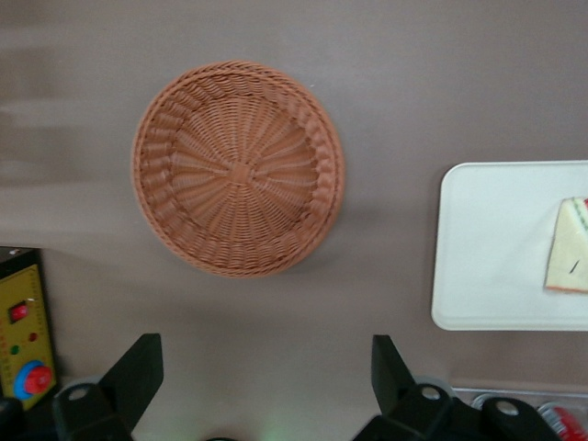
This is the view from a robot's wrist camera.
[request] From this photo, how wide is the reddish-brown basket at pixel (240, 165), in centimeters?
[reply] 29.0 cm
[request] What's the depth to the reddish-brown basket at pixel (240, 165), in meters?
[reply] 0.522 m
